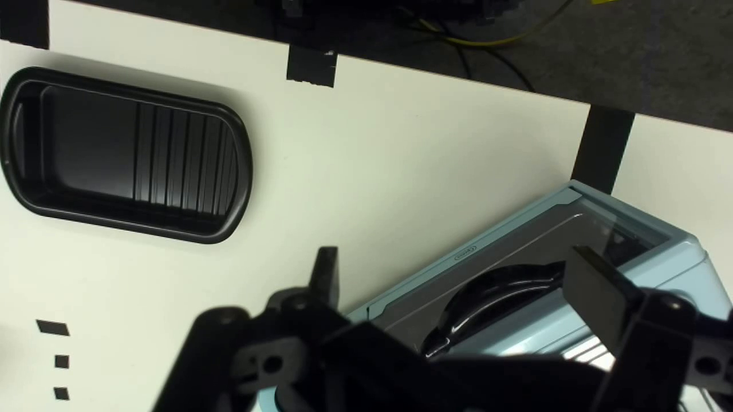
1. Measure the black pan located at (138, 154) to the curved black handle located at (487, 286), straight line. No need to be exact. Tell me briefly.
About 15in, straight-line.
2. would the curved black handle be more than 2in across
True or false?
false
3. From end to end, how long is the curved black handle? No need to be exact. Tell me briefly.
I make the curved black handle about 4in.
